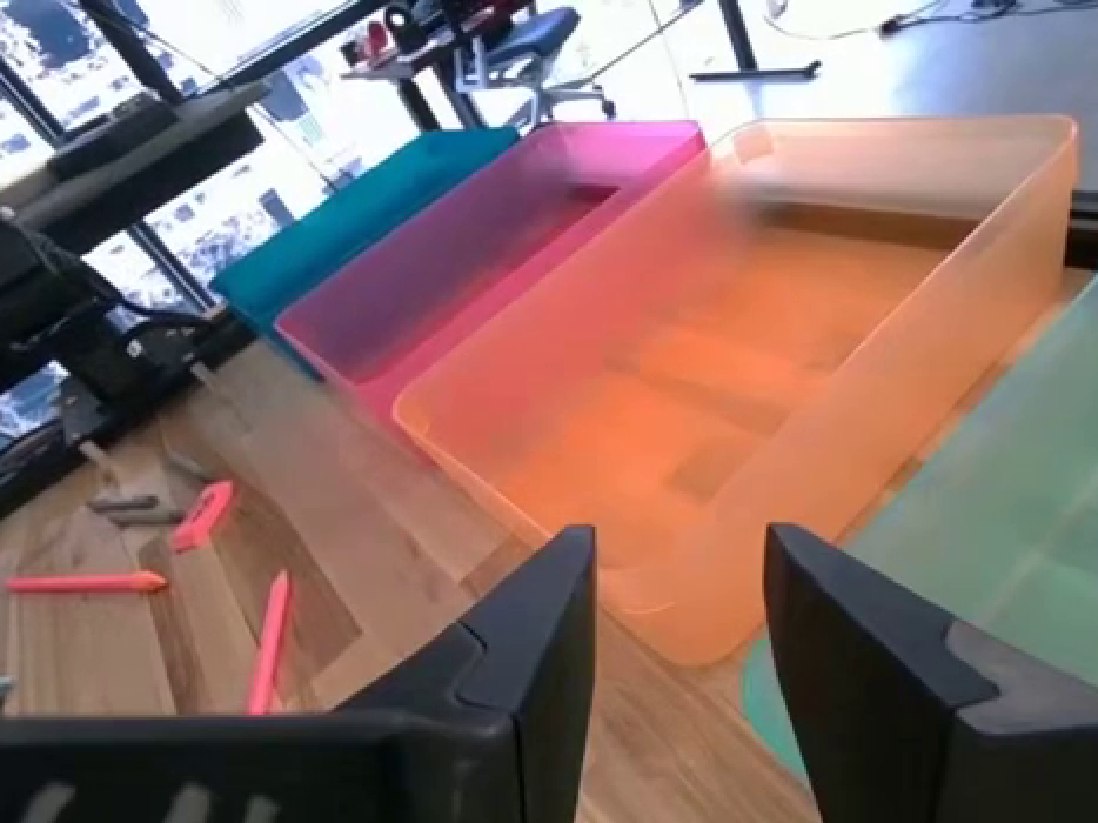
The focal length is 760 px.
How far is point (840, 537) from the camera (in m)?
0.277
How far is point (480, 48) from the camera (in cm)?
303.9
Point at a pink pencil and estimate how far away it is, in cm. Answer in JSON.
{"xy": [276, 621], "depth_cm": 36.9}
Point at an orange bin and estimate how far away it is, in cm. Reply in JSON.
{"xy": [704, 391], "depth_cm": 37.0}
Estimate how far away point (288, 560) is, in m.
0.408
